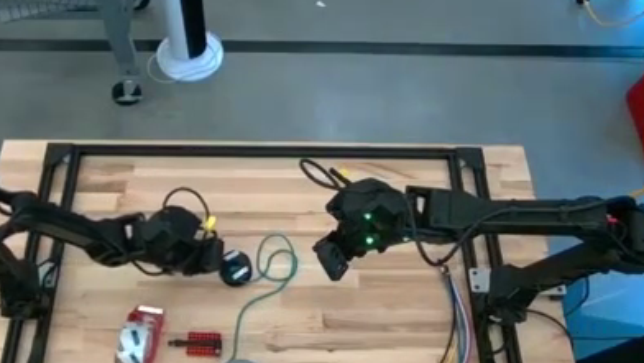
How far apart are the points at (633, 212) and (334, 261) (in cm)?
41.2
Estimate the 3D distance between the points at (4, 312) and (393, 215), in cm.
70.3
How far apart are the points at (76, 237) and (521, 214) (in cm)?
65.1
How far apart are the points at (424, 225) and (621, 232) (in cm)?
25.4
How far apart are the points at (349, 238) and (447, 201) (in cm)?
17.7
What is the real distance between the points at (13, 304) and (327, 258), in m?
0.556
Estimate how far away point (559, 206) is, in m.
0.695
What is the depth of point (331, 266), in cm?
83.0
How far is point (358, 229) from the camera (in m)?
0.853
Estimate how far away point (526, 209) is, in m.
0.710
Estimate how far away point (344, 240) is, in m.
0.875
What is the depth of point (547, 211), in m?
0.698
